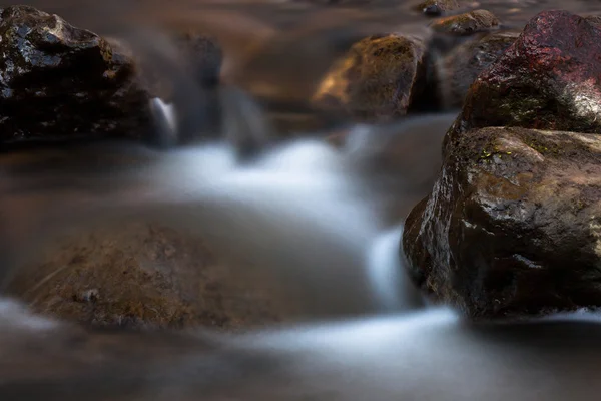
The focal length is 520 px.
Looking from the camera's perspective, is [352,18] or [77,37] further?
[352,18]

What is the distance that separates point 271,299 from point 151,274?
86 cm

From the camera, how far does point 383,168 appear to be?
18.7 ft

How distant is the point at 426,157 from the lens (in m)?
5.70

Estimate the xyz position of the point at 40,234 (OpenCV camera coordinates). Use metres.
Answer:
(-2.11, 0.27, 4.24)

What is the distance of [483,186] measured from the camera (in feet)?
9.96

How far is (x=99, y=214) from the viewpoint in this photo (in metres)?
4.52

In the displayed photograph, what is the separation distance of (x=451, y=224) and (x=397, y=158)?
2671 mm

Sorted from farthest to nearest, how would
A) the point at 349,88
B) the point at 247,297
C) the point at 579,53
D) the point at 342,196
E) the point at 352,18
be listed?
the point at 352,18
the point at 349,88
the point at 342,196
the point at 579,53
the point at 247,297

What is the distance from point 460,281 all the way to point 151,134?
13.5 feet

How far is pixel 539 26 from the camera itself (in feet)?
14.9

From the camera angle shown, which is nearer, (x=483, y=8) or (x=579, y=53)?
(x=579, y=53)

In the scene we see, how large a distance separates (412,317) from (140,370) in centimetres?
180

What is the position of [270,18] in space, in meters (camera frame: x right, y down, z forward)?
(-0.50, -3.10, 8.92)

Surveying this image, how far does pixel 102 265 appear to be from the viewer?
369cm

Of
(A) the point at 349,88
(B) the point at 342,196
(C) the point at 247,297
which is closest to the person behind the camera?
(C) the point at 247,297

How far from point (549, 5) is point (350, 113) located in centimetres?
615

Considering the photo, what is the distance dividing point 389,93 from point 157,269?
12.8ft

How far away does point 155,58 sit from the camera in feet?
22.0

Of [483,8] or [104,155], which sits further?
[483,8]

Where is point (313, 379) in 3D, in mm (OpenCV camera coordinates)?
(71, 1011, 2957)

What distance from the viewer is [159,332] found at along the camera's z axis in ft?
10.8

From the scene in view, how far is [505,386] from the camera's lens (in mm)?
2822
